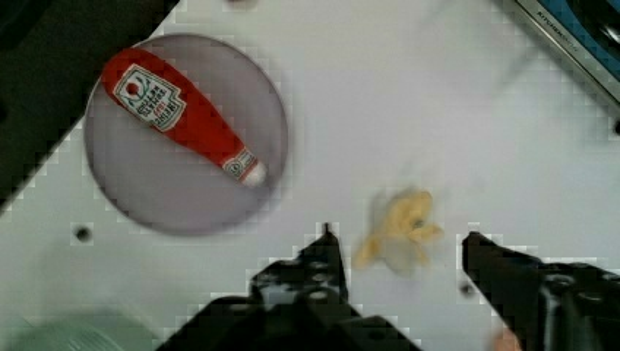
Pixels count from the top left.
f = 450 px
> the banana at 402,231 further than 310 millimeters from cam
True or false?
true
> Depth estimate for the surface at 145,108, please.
50.9 centimeters
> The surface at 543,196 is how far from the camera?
58.4 centimeters
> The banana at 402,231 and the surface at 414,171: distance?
7.8 centimeters
